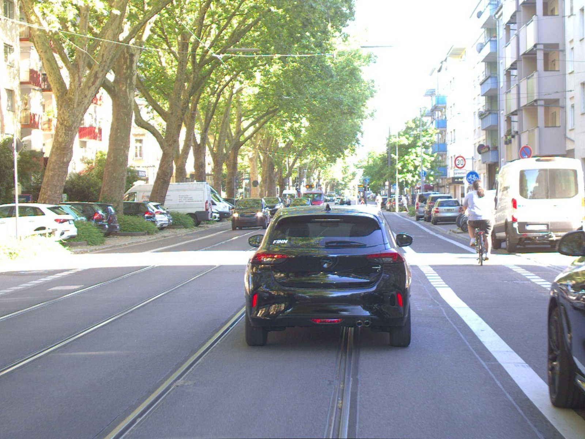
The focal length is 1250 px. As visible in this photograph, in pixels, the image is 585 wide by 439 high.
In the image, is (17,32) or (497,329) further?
(17,32)

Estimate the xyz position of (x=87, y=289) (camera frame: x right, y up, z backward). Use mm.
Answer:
(-3491, -1179, -21378)

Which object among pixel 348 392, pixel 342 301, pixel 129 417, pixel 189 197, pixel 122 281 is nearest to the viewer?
pixel 129 417

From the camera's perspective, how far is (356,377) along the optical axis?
10.8 meters

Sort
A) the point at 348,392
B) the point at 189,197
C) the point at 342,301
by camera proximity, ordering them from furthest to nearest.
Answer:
the point at 189,197
the point at 342,301
the point at 348,392

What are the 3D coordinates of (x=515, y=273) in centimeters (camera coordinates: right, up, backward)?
(442, -106, -2476)

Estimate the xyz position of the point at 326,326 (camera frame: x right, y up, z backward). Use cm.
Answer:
(32, -99, -1178)

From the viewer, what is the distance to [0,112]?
64503 millimetres

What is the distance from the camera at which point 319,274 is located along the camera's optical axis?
12.0m

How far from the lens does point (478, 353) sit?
12.5 m

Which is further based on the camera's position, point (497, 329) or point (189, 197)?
point (189, 197)

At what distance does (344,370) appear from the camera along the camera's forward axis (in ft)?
36.9

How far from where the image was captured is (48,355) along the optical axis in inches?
492

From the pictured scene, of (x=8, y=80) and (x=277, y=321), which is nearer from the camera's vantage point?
(x=277, y=321)

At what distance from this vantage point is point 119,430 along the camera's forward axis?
848cm

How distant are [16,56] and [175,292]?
5943cm

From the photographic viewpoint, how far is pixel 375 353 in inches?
486

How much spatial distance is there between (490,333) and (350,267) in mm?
3018

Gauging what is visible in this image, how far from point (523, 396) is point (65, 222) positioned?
1195 inches

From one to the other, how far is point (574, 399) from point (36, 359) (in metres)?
5.58

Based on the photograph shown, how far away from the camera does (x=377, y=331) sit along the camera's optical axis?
12.2 m

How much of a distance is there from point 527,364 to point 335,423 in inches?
148

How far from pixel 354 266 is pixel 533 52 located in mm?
58221
